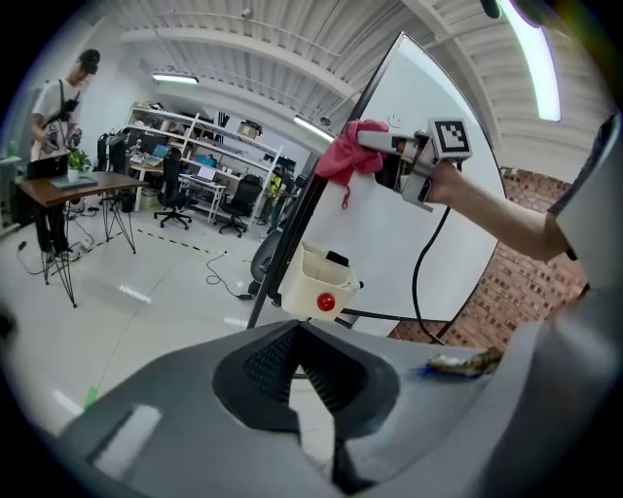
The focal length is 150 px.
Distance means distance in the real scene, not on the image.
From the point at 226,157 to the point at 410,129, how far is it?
3593 mm

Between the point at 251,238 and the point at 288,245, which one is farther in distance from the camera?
the point at 251,238

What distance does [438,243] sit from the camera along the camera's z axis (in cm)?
40.4

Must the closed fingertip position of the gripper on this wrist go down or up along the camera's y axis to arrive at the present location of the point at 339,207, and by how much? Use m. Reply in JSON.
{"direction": "up", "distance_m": 0.137}

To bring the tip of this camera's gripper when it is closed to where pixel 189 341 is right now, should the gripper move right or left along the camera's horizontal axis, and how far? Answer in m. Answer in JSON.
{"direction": "left", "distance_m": 0.861}

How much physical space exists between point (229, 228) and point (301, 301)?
2.796 meters

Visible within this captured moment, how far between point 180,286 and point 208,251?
708 mm

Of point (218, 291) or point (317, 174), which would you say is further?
point (218, 291)

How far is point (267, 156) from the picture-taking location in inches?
116.04

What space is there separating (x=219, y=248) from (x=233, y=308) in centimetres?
105.4

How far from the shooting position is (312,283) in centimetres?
24.9

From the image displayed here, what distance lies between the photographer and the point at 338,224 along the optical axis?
30.3cm

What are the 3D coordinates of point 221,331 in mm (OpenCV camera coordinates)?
(-700, 625, 922)

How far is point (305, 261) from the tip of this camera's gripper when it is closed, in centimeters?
19.1

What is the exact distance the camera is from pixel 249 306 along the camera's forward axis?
4.122 ft

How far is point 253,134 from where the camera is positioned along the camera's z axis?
7.674 feet

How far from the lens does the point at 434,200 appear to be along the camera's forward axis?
209 millimetres

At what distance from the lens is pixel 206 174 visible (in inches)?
84.62

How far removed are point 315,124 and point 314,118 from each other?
488 mm

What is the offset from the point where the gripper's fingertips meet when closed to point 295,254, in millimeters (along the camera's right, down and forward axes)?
(-48, -42, 202)

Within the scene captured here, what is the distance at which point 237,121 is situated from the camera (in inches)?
99.06

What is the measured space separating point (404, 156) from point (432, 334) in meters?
1.687

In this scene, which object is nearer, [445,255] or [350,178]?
[350,178]

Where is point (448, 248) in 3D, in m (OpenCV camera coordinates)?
(0.489, -0.001, 0.428)

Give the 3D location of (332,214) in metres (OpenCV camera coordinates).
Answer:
(0.037, -0.070, 0.292)

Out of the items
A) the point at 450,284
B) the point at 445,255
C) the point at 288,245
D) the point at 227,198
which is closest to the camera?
the point at 288,245

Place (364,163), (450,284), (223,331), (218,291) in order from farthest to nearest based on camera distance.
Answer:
(218,291) → (223,331) → (450,284) → (364,163)
